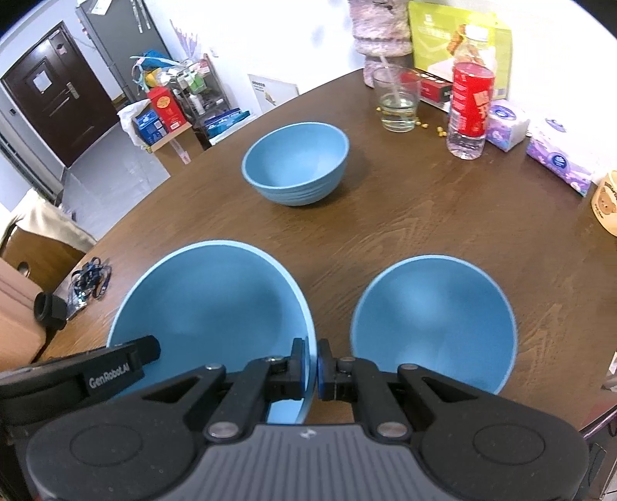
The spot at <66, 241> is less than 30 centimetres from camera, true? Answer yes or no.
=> No
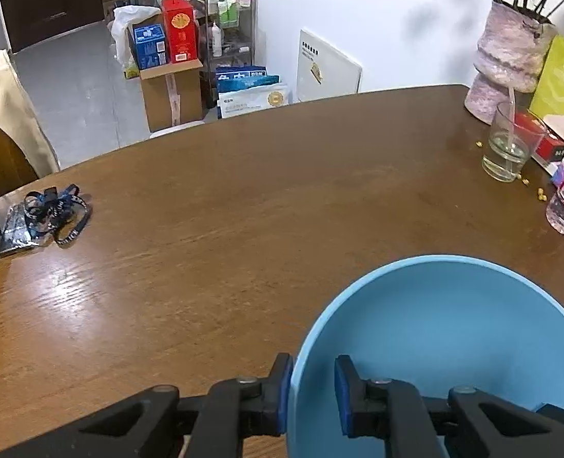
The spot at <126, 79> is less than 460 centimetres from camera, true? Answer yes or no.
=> Yes
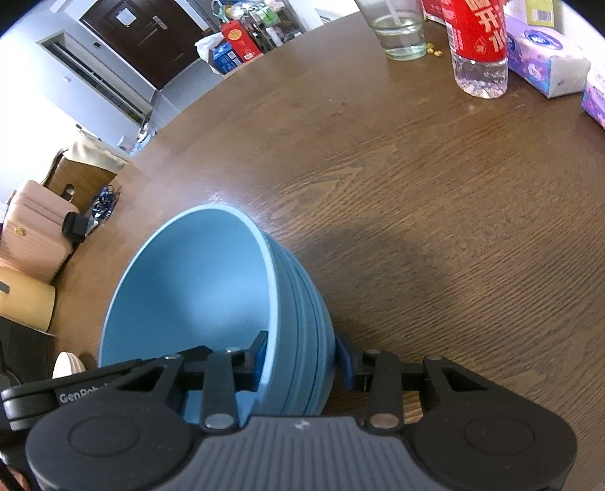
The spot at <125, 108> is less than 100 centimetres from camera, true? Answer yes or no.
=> No
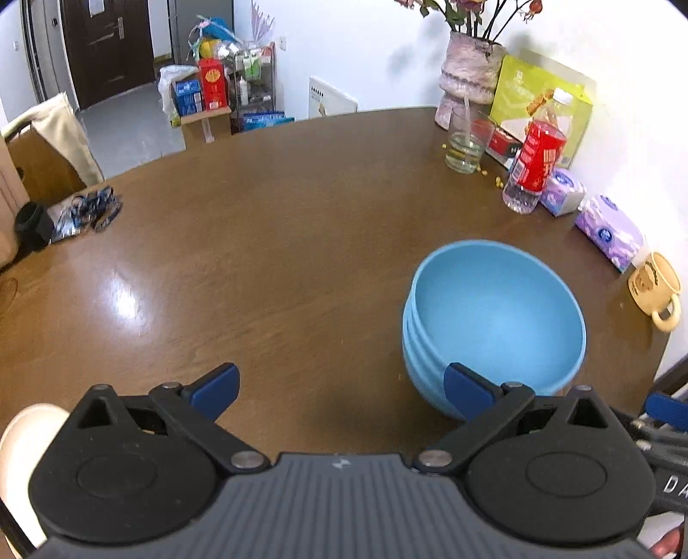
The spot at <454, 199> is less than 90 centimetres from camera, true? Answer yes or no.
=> Yes
